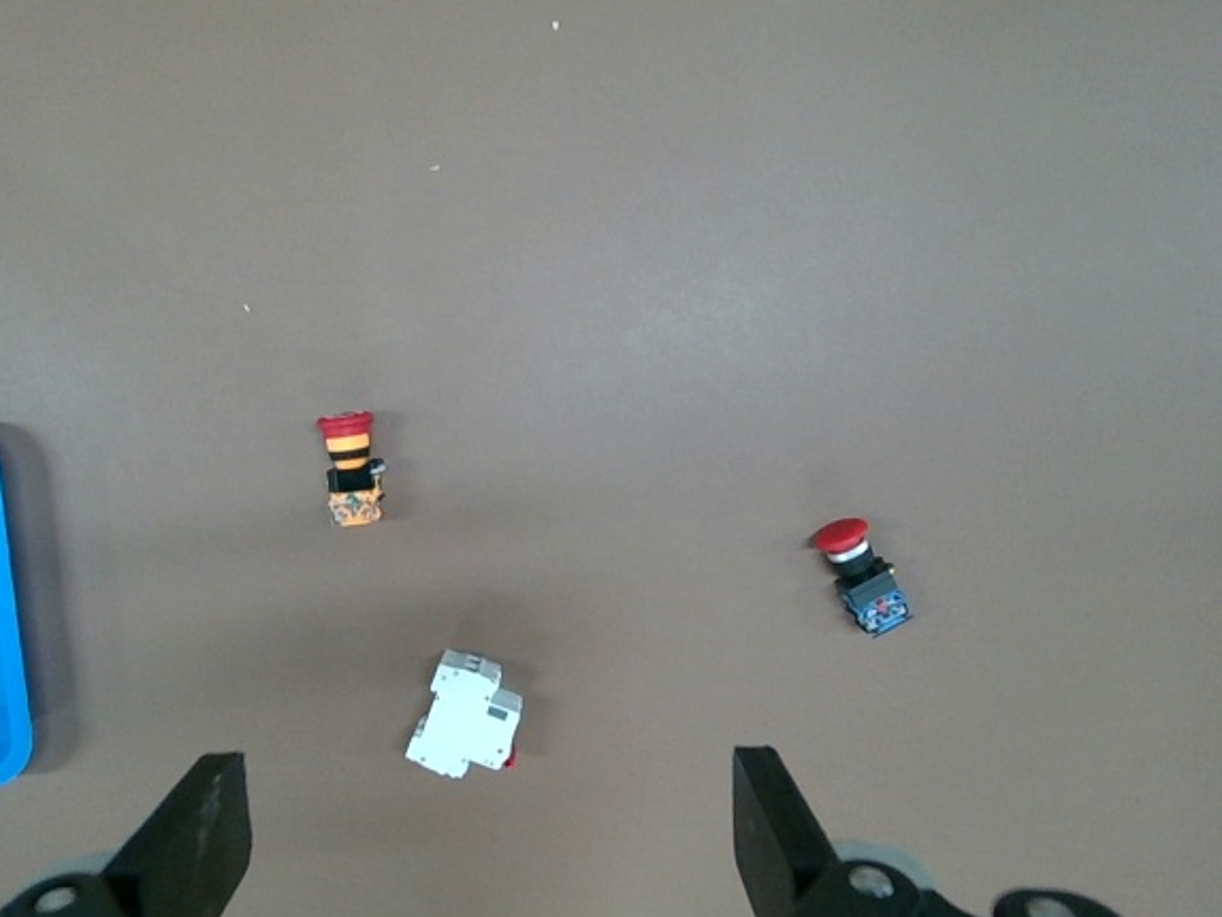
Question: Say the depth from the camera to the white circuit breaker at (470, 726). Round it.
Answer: Approx. 58 cm.

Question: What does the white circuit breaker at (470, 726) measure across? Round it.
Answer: Approx. 6 cm.

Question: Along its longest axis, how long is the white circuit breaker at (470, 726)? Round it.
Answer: Approx. 8 cm.

